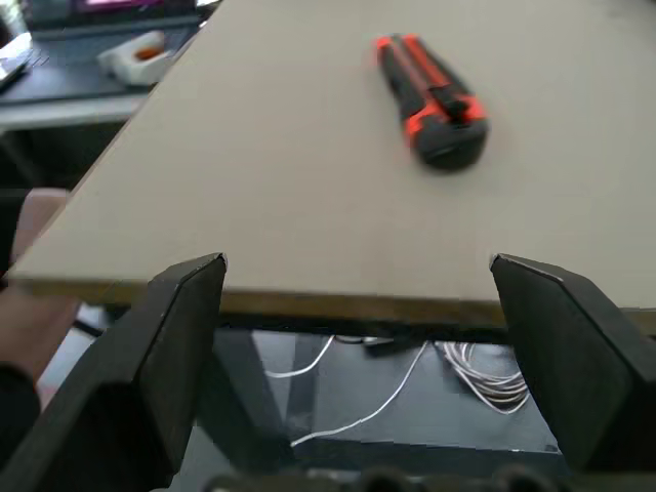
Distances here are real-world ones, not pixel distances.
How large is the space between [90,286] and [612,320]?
16.2 centimetres

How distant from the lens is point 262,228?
0.519 ft

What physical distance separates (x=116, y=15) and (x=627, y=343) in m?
1.046

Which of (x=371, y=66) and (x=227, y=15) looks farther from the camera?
(x=227, y=15)

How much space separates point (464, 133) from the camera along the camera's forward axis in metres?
0.173

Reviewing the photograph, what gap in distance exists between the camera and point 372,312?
14.6cm

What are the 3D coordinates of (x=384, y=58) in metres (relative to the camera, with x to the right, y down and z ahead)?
(0.033, -0.106, 0.228)

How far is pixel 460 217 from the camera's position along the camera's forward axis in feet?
0.507

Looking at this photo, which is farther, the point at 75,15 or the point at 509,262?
the point at 75,15

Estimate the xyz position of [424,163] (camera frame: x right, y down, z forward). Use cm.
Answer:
(4.3, -3.6, 17.8)

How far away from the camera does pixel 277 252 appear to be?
0.149m

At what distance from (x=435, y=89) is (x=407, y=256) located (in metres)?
0.090

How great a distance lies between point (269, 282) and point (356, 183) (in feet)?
0.191

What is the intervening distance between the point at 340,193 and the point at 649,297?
11.3 centimetres

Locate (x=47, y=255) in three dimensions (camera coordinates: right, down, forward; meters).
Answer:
(-0.111, 0.004, 0.160)

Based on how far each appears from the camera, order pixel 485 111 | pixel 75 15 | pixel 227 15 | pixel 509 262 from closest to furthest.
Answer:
pixel 509 262 < pixel 485 111 < pixel 227 15 < pixel 75 15

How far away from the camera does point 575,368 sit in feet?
0.226

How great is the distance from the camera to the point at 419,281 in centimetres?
13.8

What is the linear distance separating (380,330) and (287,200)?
6.4 cm

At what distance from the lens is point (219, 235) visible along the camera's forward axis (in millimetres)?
159

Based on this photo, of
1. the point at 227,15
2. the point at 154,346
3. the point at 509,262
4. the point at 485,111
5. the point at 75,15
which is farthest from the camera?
the point at 75,15

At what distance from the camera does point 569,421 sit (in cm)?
7.1

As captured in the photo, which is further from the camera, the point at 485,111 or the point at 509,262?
the point at 485,111
